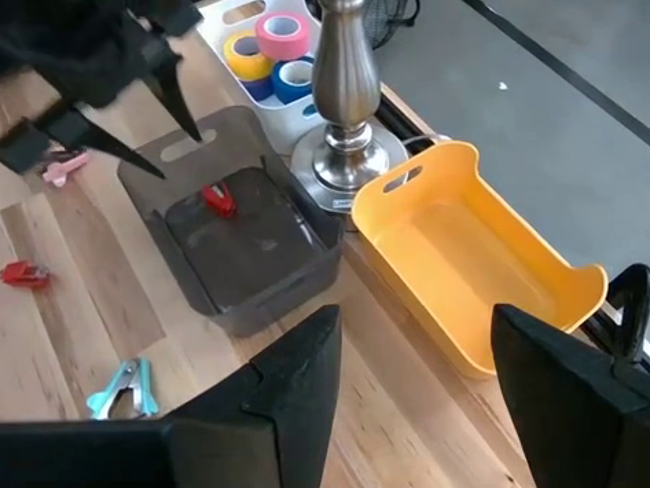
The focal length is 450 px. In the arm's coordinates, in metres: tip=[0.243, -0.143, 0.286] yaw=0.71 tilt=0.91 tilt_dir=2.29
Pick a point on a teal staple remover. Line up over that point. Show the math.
Teal staple remover: pixel (129, 380)
Spot straight below the gripper: (396, 460)
Gap right in the picture ≈ -0.226 m
Gap up in the picture ≈ 0.057 m
Picture right, in the arm's axes = (cos(yaw), sin(yaw)) = (cos(0.71), sin(0.71)) = (0.758, 0.652)
Picture up, in the arm's axes = (-sin(yaw), cos(yaw)) = (-0.652, 0.758)
Move = gap right × picture right + gap up × picture up = -0.226 × (0.758, 0.652) + 0.057 × (-0.652, 0.758) = (-0.208, -0.104) m
Target = tip + move = (0.243, -0.143) + (-0.208, -0.104) = (0.035, -0.247) m
Distance to move = √((-0.208)² + (-0.104)²) = 0.233 m
Lined up before the move (within 0.02 m)? 0.233 ≥ 0.02, so no
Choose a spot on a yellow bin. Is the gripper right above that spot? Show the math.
Yellow bin: pixel (462, 257)
Spot straight below the gripper: (396, 460)
Gap right in the picture ≈ 0.069 m
Gap up in the picture ≈ 0.186 m
Picture right, in the arm's axes = (cos(yaw), sin(yaw)) = (cos(0.71), sin(0.71)) = (0.758, 0.652)
Picture up, in the arm's axes = (-sin(yaw), cos(yaw)) = (-0.652, 0.758)
Move = gap right × picture right + gap up × picture up = 0.069 × (0.758, 0.652) + 0.186 × (-0.652, 0.758) = (-0.069, 0.186) m
Target = tip + move = (0.243, -0.143) + (-0.069, 0.186) = (0.174, 0.043) m
Distance to move = √((-0.069)² + 0.186²) = 0.198 m
Lined up (within 0.02 m)? 0.198 ≥ 0.02, so no
